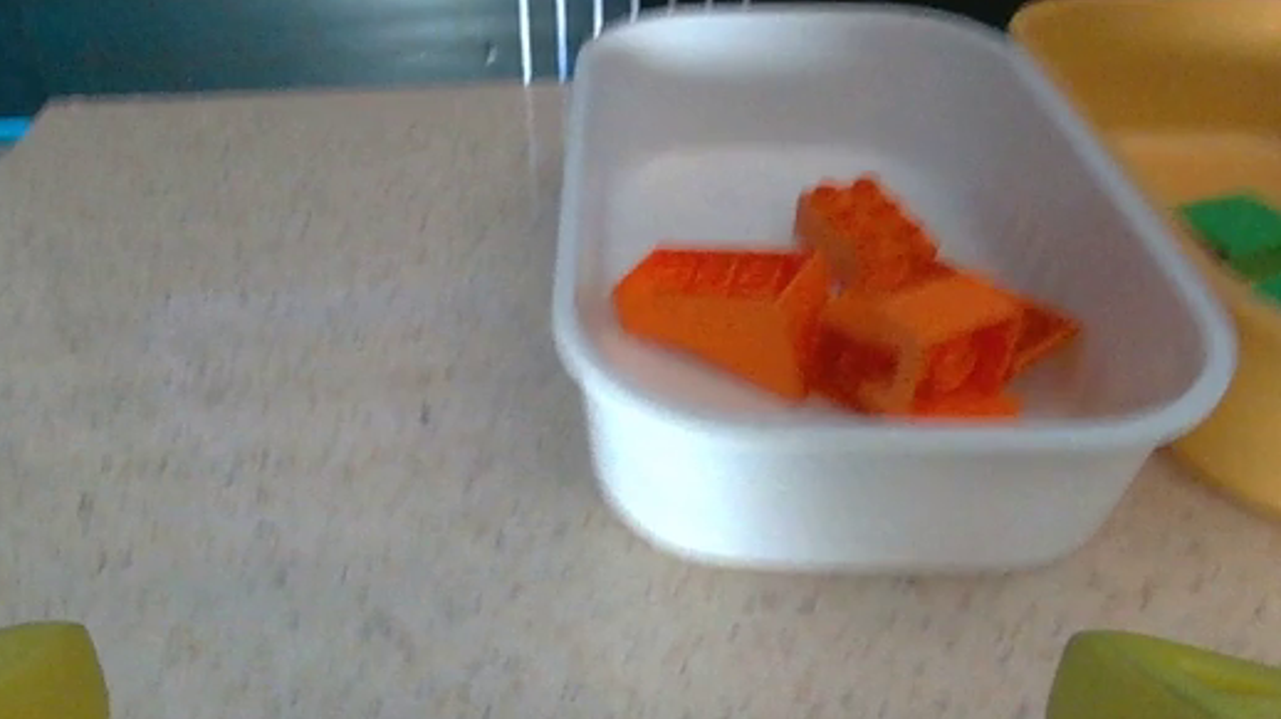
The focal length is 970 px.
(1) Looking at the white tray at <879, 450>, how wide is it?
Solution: 16.5 cm
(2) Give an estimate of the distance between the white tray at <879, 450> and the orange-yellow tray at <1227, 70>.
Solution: 32.0 cm
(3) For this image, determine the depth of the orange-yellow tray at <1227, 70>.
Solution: 40.1 cm
